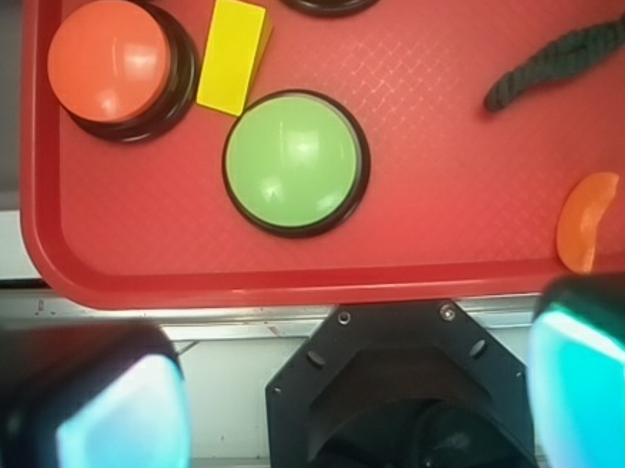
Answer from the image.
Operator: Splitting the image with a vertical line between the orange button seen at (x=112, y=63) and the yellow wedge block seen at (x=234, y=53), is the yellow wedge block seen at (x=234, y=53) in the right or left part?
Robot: Right.
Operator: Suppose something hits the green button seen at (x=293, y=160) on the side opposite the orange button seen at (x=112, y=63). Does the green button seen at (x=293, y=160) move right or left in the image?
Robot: Left.
